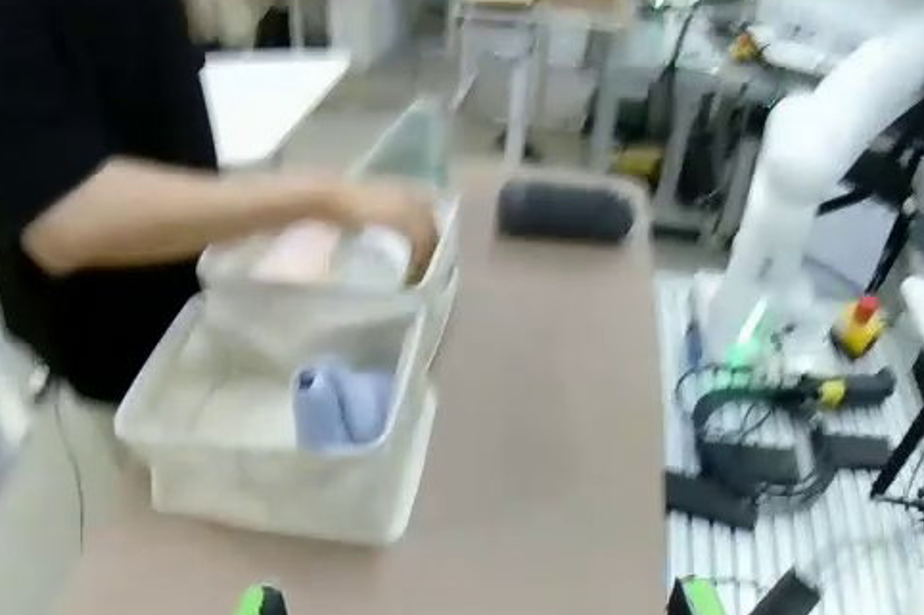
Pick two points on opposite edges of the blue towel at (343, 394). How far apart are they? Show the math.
Actual span ≈ 7.4 cm
Edge pixels: (343, 364), (343, 449)
Span in the image = 449 - 364 = 85 px
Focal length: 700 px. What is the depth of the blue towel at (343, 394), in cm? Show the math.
Depth = focal length · actual span / span in the image = 700 · 7.4 / 85 = 60.9 cm
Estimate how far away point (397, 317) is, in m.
0.73
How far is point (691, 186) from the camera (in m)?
2.64
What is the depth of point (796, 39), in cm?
215.6
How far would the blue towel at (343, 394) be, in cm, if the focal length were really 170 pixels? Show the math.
Depth = focal length · actual span / span in the image = 170 · 7.4 / 85 = 14.8 cm
